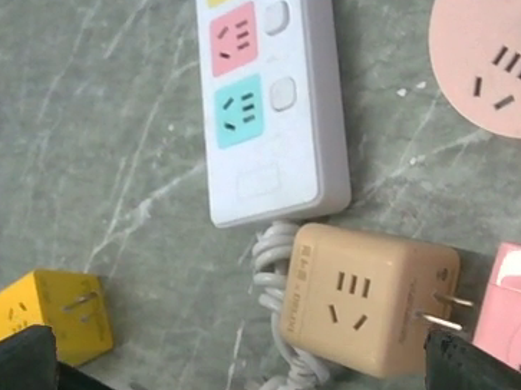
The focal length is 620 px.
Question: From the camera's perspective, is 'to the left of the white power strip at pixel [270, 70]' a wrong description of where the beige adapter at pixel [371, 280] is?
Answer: yes

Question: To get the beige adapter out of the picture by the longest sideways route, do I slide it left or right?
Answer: left

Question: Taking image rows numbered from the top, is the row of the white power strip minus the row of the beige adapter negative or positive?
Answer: negative

